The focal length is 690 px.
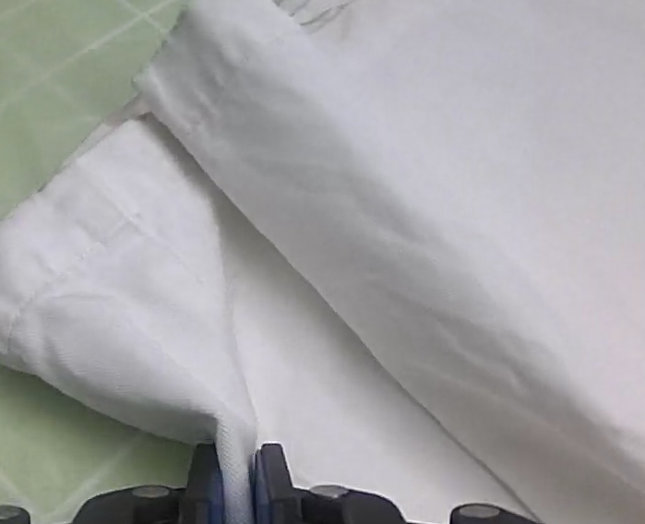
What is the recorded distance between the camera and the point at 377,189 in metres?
0.171

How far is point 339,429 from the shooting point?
17.0 centimetres

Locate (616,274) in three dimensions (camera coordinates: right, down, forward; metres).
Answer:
(0.096, 0.003, 0.210)

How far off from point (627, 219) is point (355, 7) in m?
0.123

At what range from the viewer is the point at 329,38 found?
0.234 metres

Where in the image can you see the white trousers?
(467,183)

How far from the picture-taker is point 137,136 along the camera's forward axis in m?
0.182

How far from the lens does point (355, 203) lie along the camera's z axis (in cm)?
17.2

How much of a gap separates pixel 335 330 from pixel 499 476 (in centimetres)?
5.9

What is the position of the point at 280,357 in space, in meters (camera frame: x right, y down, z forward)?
(-0.010, 0.024, 0.174)

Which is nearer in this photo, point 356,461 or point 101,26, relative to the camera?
point 356,461

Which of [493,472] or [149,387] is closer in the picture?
[149,387]

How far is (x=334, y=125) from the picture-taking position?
0.174m

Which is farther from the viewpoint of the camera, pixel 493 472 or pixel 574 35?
pixel 574 35

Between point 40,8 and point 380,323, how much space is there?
0.174 meters

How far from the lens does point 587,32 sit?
0.268m

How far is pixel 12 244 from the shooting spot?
15.4 cm

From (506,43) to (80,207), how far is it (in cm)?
17.4
